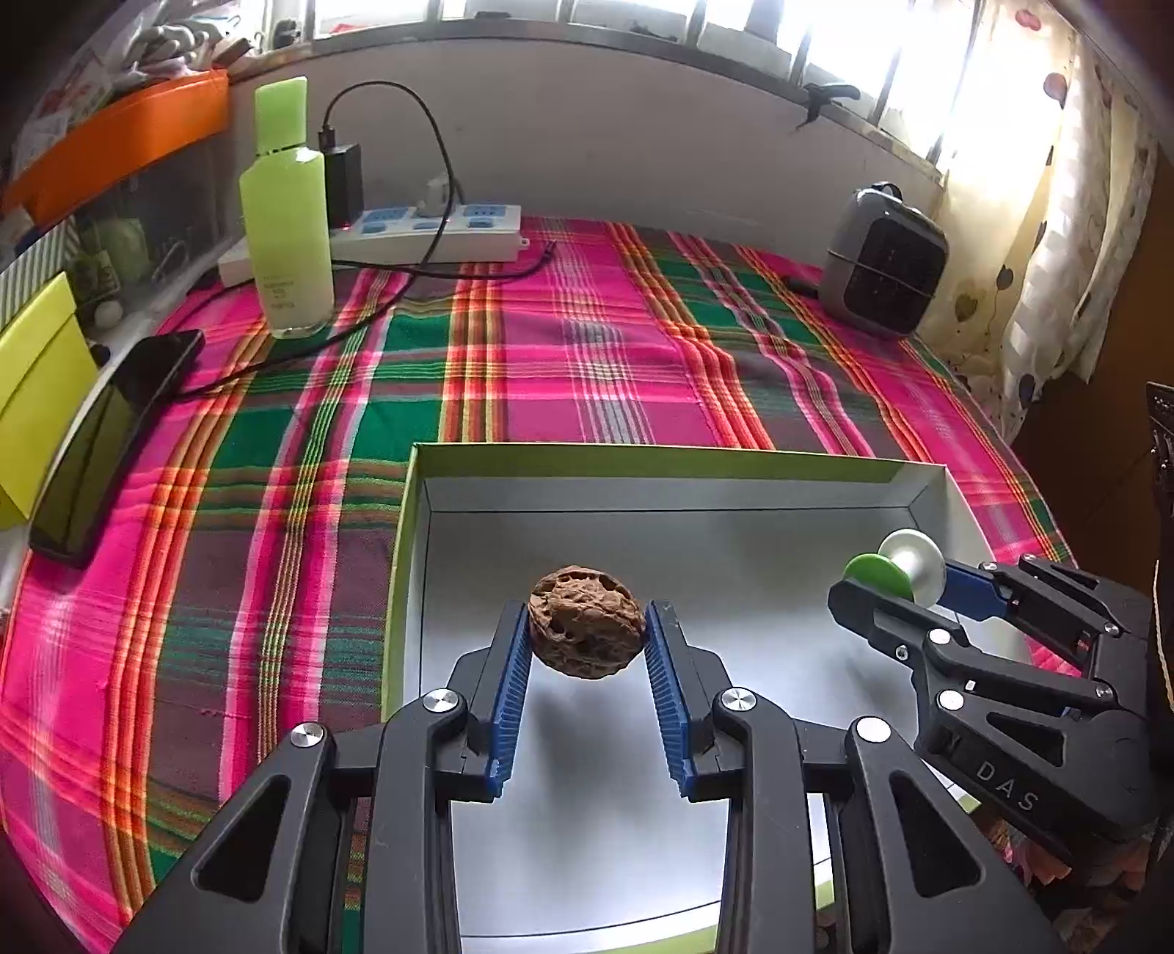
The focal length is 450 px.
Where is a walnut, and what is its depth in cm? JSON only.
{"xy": [585, 617], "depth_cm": 10.3}
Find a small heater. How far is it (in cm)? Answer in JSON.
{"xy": [886, 256], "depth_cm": 28.1}
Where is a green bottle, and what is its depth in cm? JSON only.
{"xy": [283, 187], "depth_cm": 14.7}
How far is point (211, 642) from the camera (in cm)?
11.1
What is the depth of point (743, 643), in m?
0.145
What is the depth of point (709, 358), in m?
0.240
